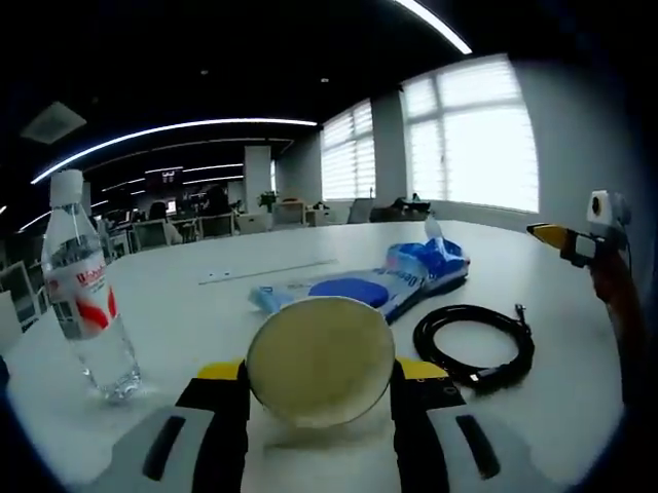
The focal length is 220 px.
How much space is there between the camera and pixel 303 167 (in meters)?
5.33

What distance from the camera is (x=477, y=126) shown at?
5.049 ft

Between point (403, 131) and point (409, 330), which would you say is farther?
point (403, 131)

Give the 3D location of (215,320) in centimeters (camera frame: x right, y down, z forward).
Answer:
(-13.4, 7.3, 23.5)

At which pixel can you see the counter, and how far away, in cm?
(205, 308), 26.3 cm

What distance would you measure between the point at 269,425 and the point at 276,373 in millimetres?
59

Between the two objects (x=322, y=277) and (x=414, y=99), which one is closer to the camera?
(x=322, y=277)

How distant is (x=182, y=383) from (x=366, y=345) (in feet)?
0.51

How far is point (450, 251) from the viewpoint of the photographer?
0.33 metres

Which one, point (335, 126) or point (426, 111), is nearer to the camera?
point (426, 111)

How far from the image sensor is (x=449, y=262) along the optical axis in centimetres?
29.4

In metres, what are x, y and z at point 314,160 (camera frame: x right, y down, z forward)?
(-0.265, -2.396, 4.822)

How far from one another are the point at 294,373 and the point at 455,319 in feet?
0.67

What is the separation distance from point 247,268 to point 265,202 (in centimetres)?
338.2

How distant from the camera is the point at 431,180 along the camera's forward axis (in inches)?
90.69

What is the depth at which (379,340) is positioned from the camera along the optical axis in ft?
0.32

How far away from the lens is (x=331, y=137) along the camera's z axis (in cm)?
412.6

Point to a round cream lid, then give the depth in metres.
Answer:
(321, 361), 0.093 metres

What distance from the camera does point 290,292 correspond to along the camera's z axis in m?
0.27
